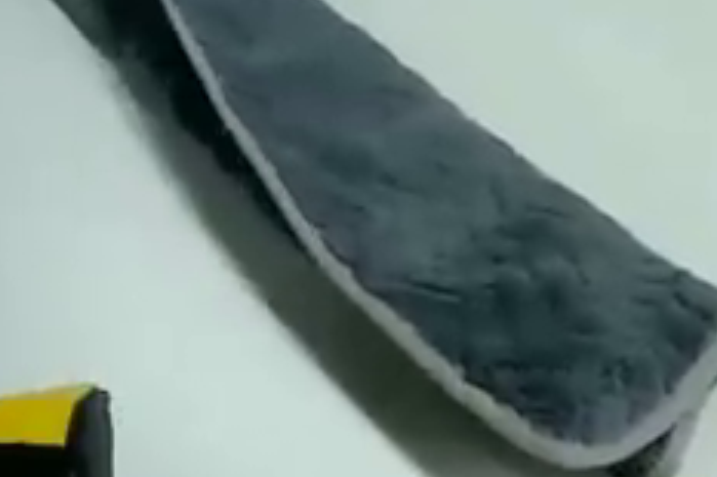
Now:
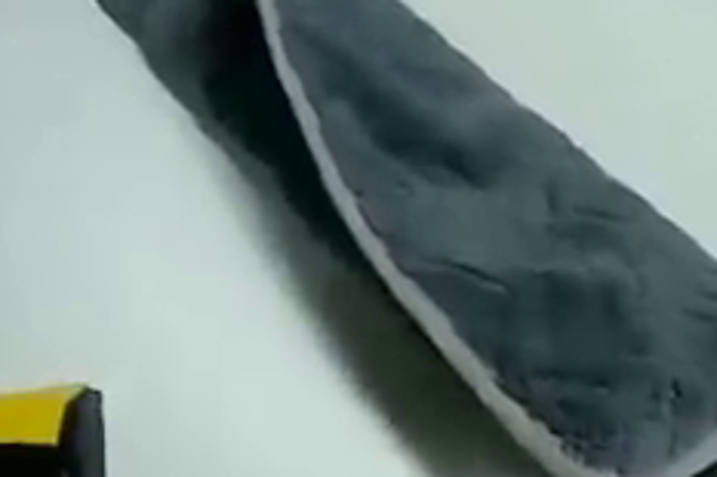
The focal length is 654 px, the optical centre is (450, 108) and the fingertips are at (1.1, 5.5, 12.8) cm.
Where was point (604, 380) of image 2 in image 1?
[560, 363]
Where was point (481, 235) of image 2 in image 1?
[434, 236]
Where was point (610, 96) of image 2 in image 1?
[556, 113]
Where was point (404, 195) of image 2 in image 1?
[362, 202]
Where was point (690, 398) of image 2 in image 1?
[639, 372]
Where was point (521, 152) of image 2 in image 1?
[467, 160]
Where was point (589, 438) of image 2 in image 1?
[554, 414]
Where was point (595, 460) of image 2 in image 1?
[561, 433]
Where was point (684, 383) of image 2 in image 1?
[632, 359]
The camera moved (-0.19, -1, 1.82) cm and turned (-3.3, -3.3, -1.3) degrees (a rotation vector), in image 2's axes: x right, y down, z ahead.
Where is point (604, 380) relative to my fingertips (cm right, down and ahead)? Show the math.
In image 1: (560, 363)
Lens distortion: too large to triangulate
Depth by eye ~ 16.2 cm
Right of the camera ~ 4.1 cm
Down from the camera ~ 7.3 cm
Offset = (right, down, depth) - fingertips = (4.1, 7.3, 16.2) - (1.1, 5.5, 12.8) = (3.0, 1.8, 3.4) cm
Between the fingers? no
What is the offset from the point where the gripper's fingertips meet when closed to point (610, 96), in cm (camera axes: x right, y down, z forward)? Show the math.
In image 1: (556, 113)
Lens distortion: small
With the camera's turn undone = (556, 113) rotated by (3.3, 3.3, 1.3) degrees = (596, 78)
Parallax in y = 78 - 96 = -18 px
Pixels from centre = 78 - 108 = -30 px
Depth = (focal length * move down - pixels from centre * move ahead) / parallax = (654 * (-1) - (-30) * 1.82) / (-18) = (-654 - (-54.6)) / (-18) = -599.4 / (-18) = 33.3 cm
Right of the camera ~ 8.3 cm
Down from the camera ~ -0.6 cm
Offset = (right, down, depth) - fingertips = (8.3, -0.6, 33.3) - (1.1, 5.5, 12.8) = (7.2, -6.1, 20.5) cm
Between the fingers? no
